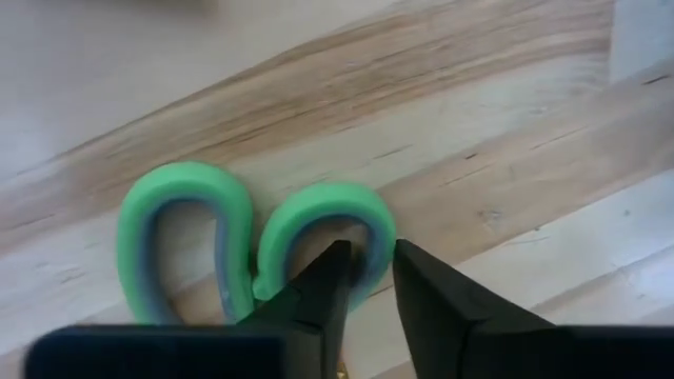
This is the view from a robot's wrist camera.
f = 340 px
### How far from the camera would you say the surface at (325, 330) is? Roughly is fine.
I'd estimate 60 mm.

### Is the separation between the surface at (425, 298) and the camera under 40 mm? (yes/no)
No.

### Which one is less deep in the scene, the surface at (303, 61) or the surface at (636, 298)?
The nearer one is the surface at (303, 61).

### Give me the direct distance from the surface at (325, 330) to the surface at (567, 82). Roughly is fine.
I get 79 mm.

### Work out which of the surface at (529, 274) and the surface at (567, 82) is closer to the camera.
the surface at (567, 82)

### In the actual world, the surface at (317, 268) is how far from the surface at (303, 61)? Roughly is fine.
Looks like 47 mm.

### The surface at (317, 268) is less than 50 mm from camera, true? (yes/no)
No.

